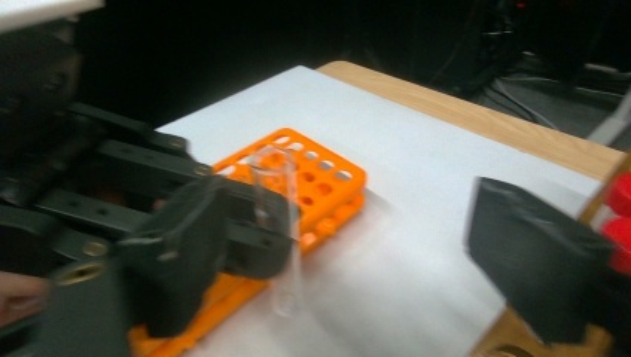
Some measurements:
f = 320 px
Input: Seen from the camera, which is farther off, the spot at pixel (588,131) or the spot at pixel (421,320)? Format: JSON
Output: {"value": "spot at pixel (588,131)"}
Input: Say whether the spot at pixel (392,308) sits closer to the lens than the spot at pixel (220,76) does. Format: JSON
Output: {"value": true}
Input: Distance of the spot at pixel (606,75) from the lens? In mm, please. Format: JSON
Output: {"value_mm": 1656}
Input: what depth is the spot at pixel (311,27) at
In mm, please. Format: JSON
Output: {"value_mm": 1453}
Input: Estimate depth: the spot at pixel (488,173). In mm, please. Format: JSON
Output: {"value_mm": 339}
